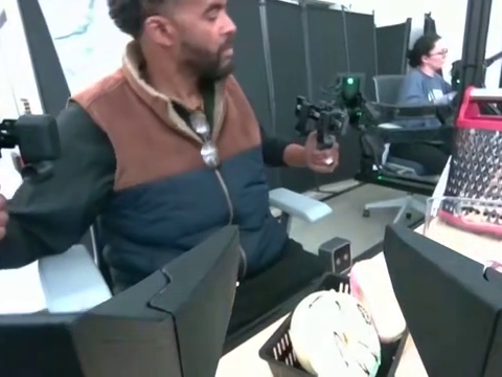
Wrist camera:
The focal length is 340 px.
With respect to the gripper tips, the lateral displacement of the black basket at (275, 352) is 2.2 cm to the left.
Seen from the wrist camera, the black basket at (275, 352) sits off the gripper axis vertically, at 20.9 cm down.
Projected onto the approach axis, the distance from the fingertips to the black basket at (275, 352) comes to 15.3 cm.
